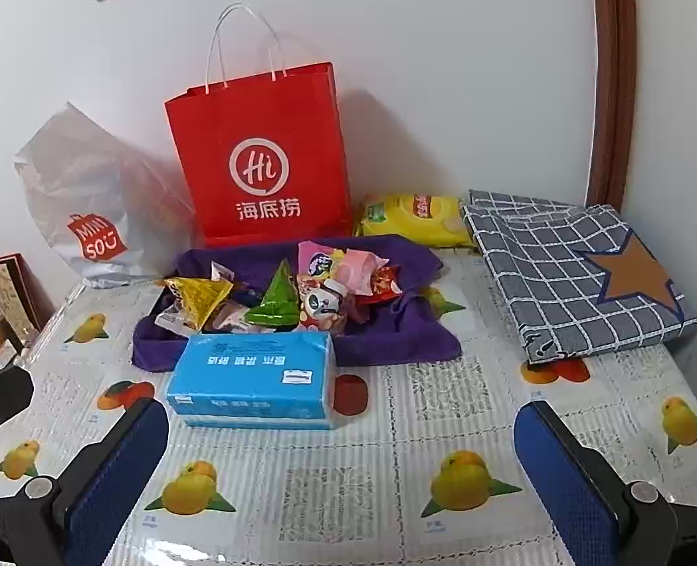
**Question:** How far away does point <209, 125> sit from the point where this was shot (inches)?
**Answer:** 19.3 in

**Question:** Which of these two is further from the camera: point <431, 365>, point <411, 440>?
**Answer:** point <431, 365>

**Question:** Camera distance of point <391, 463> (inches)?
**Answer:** 13.2 in

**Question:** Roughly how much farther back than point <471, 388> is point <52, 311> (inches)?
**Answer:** 18.4 in

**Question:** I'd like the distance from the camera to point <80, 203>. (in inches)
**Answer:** 19.2 in

